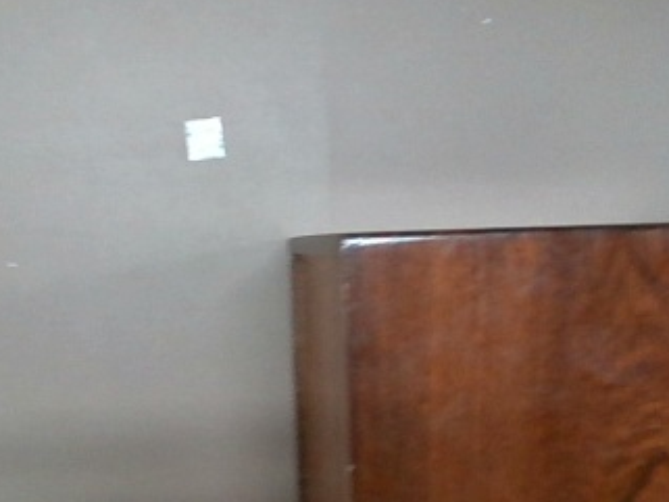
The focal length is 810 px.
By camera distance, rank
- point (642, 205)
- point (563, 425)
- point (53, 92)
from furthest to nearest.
1. point (642, 205)
2. point (53, 92)
3. point (563, 425)

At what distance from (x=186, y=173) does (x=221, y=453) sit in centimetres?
20.7

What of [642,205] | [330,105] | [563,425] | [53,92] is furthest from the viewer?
[642,205]

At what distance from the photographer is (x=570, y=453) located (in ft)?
1.360

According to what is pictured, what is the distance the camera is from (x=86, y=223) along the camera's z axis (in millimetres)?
571

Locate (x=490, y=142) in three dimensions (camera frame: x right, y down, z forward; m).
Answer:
(0.115, -0.081, 0.628)

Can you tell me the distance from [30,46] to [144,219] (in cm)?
15.1

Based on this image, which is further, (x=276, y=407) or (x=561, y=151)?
(x=561, y=151)

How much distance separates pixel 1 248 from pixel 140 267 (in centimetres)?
10.2

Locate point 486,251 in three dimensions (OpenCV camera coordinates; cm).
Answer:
(7.2, 0.0, 40.6)

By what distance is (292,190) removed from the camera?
0.600m

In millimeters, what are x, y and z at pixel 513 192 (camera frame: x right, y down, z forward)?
(132, -44, 631)

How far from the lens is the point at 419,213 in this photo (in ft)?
2.026

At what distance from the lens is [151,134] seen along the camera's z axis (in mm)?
580

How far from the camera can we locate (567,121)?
0.639m

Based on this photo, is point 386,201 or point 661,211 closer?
point 386,201

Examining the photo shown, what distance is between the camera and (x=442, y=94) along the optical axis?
621mm

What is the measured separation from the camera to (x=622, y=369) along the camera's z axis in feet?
1.377

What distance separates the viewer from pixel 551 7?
0.637m

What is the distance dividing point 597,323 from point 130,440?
336 mm

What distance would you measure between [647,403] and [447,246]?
0.421 ft

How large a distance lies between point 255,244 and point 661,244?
278 millimetres
